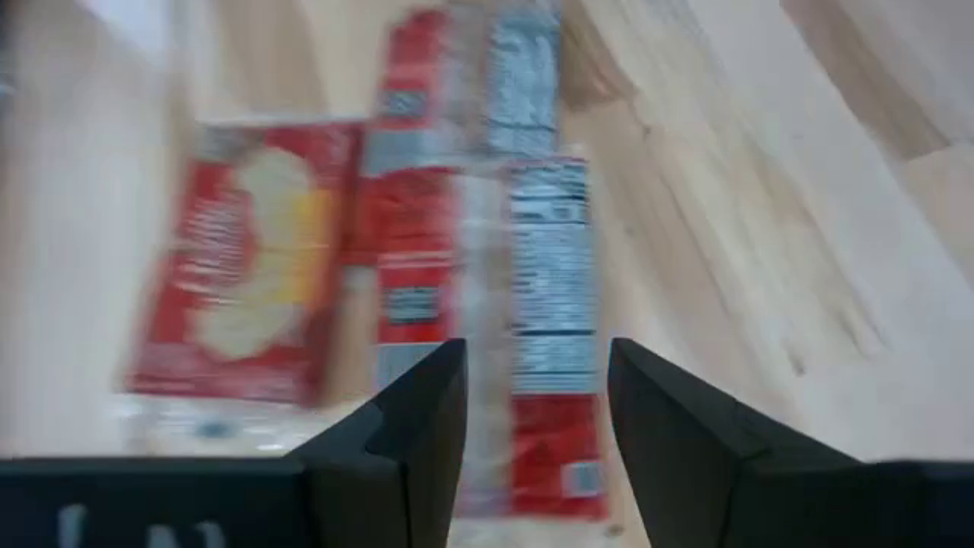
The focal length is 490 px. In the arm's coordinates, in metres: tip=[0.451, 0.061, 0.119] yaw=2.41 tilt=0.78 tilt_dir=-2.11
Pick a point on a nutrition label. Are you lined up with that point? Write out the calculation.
Nutrition label: pixel (556, 306)
Going straight down, the gripper lands at: (562, 420)
Offset right in the picture ≈ 0.000 m
Offset up in the picture ≈ 0.047 m
Picture right, in the arm's axes = (cos(yaw), sin(yaw)) = (cos(2.41), sin(2.41)) = (-0.744, 0.668)
Picture up, in the arm's axes = (-sin(yaw), cos(yaw)) = (-0.668, -0.744)
Move = offset right × picture right + offset up × picture up = 0.000 × (-0.744, 0.668) + 0.047 × (-0.668, -0.744) = (-0.031, -0.035) m
New position = tip + move = (0.451, 0.061) + (-0.031, -0.035) = (0.420, 0.026) m
Distance to move = √((-0.031)² + (-0.035)²) = 0.047 m
Lined up (within 0.02 m)? 0.047 ≥ 0.02, so no
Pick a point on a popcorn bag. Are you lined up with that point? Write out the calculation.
Popcorn bag: pixel (232, 355)
Going straight down, the gripper lands at: (562, 420)
Offset right in the picture ≈ -0.163 m
Offset up in the picture ≈ 0.035 m
Picture right, in the arm's axes = (cos(yaw), sin(yaw)) = (cos(2.41), sin(2.41)) = (-0.744, 0.668)
Picture up, in the arm's axes = (-sin(yaw), cos(yaw)) = (-0.668, -0.744)
Move = offset right × picture right + offset up × picture up = -0.163 × (-0.744, 0.668) + 0.035 × (-0.668, -0.744) = (0.098, -0.135) m
New position = tip + move = (0.451, 0.061) + (0.098, -0.135) = (0.549, -0.074) m
Distance to move = √(0.098² + (-0.135)²) = 0.167 m
Lined up (within 0.02 m)? 0.167 ≥ 0.02, so no
